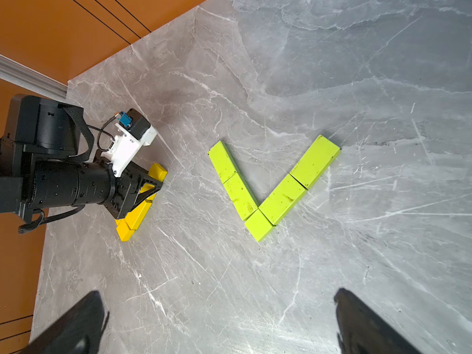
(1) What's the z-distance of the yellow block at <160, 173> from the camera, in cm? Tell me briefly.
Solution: 44.3 centimetres, roughly.
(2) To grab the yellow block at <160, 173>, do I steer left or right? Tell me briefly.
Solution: Hmm, left.
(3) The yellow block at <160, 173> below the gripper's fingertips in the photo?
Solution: No.
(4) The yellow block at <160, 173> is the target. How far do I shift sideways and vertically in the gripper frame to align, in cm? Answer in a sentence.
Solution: The gripper should go 11.6 centimetres left and 11.3 centimetres down.
